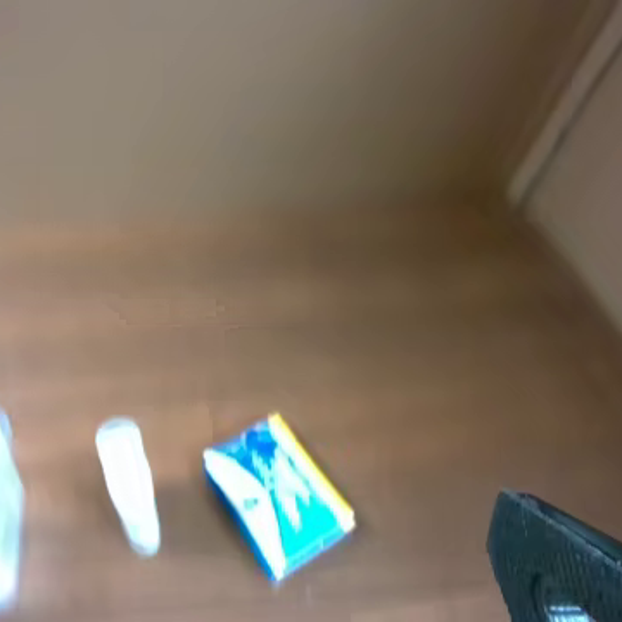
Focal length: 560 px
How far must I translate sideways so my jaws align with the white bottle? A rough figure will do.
left 8 cm
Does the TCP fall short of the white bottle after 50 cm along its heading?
no
